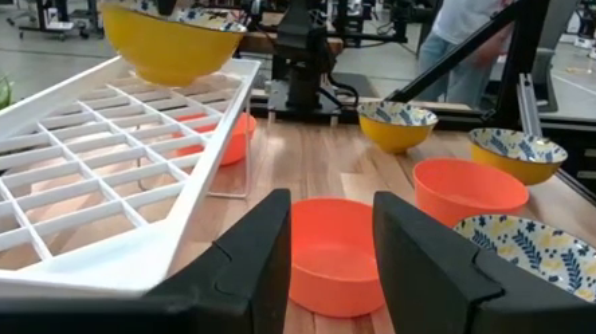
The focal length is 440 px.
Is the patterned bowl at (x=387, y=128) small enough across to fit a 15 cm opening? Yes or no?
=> yes
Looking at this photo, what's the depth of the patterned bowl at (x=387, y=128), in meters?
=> 0.623 m, roughly.
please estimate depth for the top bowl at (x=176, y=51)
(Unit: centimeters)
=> Looks like 32.5 cm.
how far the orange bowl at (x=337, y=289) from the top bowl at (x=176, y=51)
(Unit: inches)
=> It's about 8.3 in.
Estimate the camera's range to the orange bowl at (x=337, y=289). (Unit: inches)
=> Somewhere near 12.4 in.
